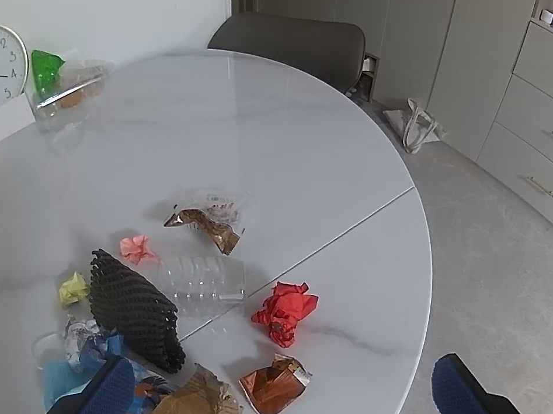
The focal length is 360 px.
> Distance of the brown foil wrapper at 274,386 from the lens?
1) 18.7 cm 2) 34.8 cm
2)
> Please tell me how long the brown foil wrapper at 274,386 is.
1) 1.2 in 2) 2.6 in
2)
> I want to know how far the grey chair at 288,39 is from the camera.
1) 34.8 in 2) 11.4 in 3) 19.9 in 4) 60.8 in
1)
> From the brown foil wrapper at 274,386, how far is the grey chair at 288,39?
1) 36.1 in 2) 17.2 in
1)
